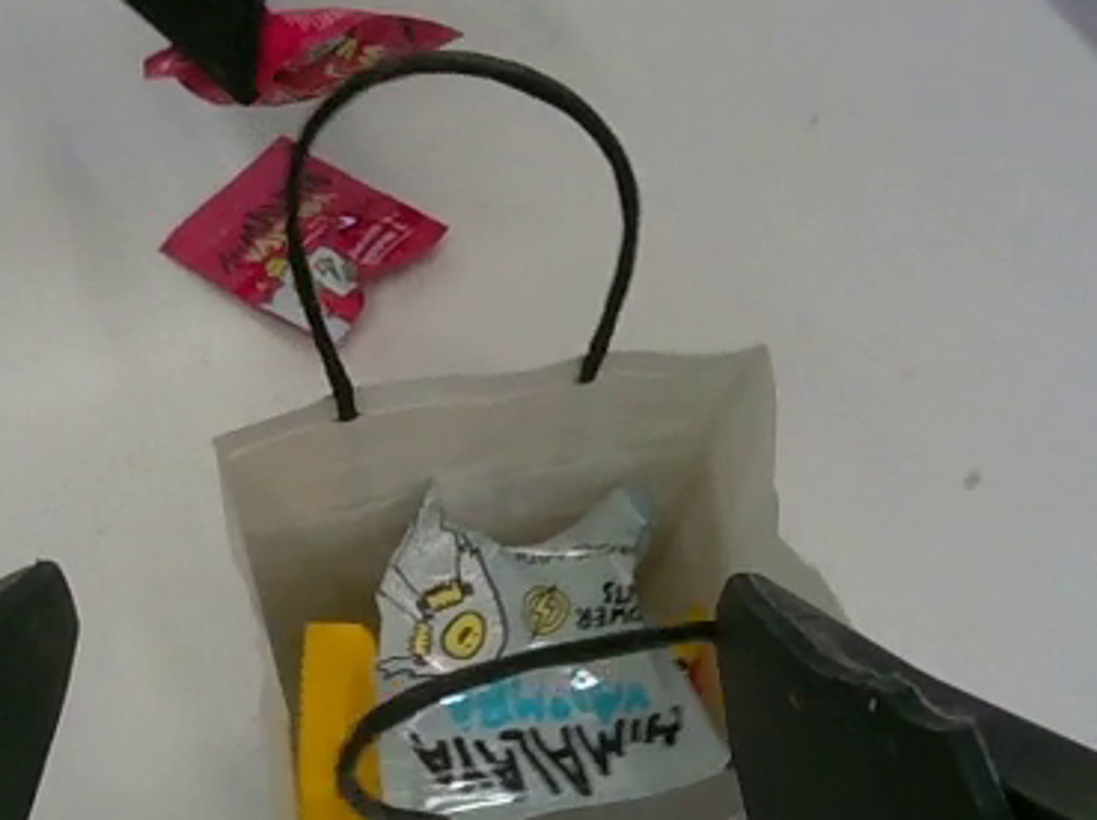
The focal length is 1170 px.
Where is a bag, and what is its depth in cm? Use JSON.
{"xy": [325, 485], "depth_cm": 27.9}
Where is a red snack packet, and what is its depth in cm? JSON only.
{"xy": [364, 233], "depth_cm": 54.1}
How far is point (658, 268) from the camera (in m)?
0.545
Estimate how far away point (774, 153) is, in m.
0.579
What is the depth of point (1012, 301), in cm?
54.0
